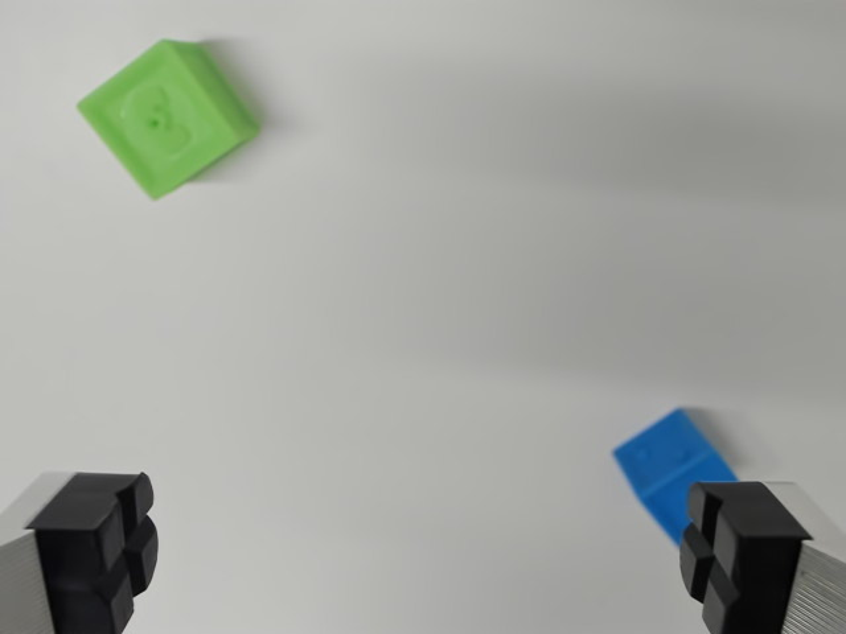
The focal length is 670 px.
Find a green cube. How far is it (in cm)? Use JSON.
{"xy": [164, 116], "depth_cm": 32.4}
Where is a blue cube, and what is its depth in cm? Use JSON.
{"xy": [672, 462], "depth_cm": 40.1}
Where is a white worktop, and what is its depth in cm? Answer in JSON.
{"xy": [436, 289], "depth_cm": 40.4}
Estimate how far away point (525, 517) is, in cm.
46.1
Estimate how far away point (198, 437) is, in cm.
43.4
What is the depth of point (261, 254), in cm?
39.4
